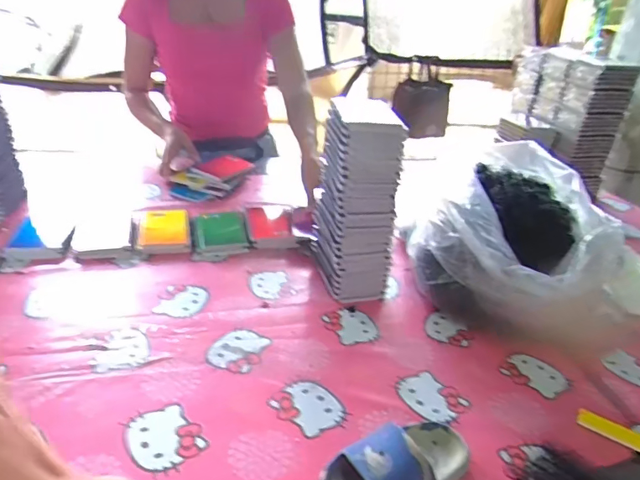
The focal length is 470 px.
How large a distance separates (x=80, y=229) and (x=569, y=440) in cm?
159.7

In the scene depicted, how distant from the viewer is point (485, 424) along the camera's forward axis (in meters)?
0.568

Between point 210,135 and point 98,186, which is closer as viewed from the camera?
point 210,135

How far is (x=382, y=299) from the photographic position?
77.9cm

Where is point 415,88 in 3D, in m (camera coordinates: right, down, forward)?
(0.408, -0.646, 2.003)

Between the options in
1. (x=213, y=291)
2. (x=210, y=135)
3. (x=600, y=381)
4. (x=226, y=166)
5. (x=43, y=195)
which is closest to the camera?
(x=600, y=381)

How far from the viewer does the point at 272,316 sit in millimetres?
707

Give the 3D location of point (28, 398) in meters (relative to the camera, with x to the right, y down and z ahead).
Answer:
(-0.330, 0.179, 0.532)

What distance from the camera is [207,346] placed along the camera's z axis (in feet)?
2.078

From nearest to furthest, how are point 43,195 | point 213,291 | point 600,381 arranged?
point 600,381, point 213,291, point 43,195

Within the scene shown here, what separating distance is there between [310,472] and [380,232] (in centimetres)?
35.9

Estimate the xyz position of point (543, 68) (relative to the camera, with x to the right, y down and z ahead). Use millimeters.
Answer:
(630, -482, 1319)

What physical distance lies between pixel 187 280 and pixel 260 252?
0.155m

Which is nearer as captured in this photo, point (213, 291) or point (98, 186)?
point (213, 291)

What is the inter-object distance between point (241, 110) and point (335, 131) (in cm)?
76.0

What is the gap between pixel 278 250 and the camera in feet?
2.896

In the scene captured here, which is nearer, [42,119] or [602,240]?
[602,240]

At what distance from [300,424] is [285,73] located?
862 mm

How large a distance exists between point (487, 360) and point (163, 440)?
442 millimetres

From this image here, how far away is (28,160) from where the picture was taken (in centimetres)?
156.8

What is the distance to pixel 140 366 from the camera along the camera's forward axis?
23.25 inches

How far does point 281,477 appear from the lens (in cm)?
48.2

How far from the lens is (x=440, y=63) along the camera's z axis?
6.463 ft
